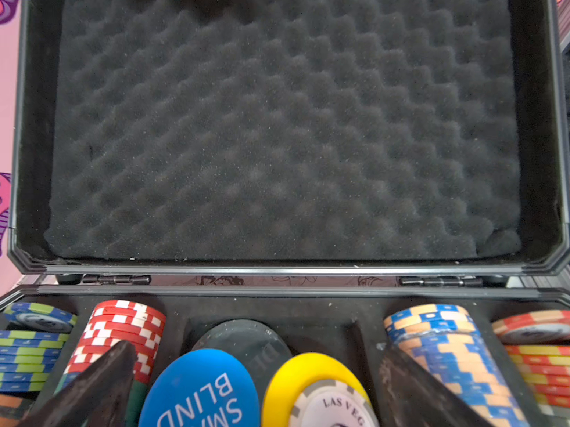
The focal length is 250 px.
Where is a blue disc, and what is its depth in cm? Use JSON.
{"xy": [198, 397], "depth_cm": 10.4}
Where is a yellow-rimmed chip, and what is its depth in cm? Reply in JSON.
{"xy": [324, 404], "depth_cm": 10.0}
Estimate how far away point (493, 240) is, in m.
0.153
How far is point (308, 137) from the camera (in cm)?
16.2
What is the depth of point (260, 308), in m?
0.136
